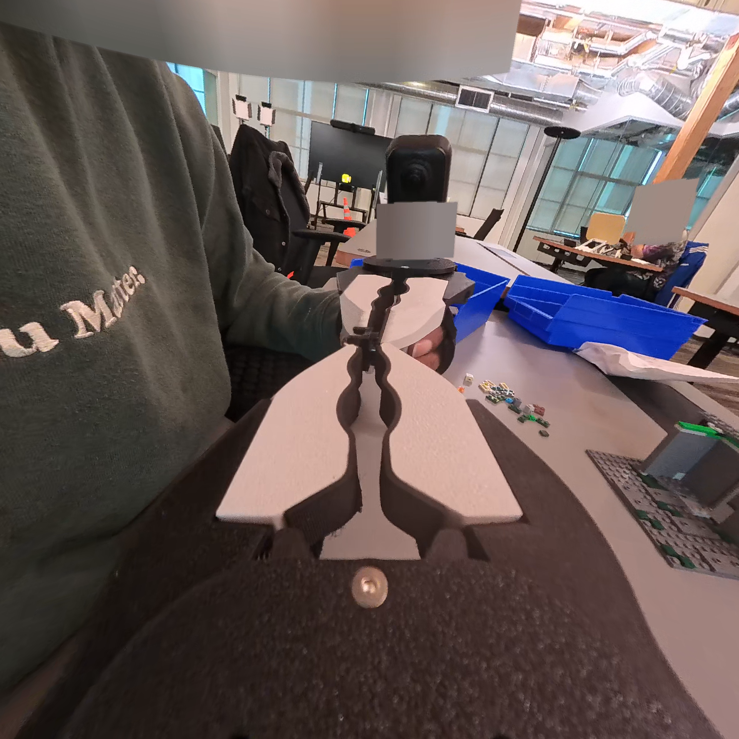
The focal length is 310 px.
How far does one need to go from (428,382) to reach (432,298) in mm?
88

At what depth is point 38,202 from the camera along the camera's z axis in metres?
0.115

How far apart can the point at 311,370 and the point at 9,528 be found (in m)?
0.138

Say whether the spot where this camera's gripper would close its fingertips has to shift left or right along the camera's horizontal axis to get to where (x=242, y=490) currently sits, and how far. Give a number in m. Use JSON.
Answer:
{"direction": "left", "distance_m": 0.028}

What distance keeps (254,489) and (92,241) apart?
0.151 m

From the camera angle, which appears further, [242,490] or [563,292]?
[563,292]

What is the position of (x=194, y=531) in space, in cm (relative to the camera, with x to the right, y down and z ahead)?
(-3.4, 3.2, 6.1)

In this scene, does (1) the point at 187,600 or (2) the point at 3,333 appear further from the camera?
(2) the point at 3,333

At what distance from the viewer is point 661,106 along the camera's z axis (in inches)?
149.67

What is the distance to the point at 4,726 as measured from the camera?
124mm

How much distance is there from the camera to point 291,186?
4.630 feet

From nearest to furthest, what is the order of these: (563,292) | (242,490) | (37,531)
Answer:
(242,490) → (37,531) → (563,292)

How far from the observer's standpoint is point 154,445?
6.95 inches

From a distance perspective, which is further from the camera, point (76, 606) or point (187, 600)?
point (76, 606)

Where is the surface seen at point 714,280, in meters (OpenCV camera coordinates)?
(4.478, -1.161, 4.023)

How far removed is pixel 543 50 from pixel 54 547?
6.246 m

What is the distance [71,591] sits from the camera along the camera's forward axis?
143 mm

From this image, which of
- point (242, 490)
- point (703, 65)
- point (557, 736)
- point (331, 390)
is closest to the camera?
point (557, 736)

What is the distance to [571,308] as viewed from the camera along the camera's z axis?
1.861 ft

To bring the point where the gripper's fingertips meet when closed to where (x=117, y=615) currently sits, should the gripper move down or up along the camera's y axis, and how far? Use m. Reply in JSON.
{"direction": "down", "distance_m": 0.048}

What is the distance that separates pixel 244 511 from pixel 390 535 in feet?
0.618

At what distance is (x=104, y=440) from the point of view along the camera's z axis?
0.149 metres

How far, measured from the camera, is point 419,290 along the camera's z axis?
0.623ft

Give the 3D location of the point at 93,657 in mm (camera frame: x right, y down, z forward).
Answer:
(-40, 42, 45)

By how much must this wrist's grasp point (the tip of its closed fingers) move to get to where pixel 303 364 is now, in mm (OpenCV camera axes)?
(-78, 3, 224)

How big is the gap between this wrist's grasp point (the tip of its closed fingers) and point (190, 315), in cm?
16.2

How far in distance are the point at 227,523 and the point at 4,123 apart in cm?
15.7
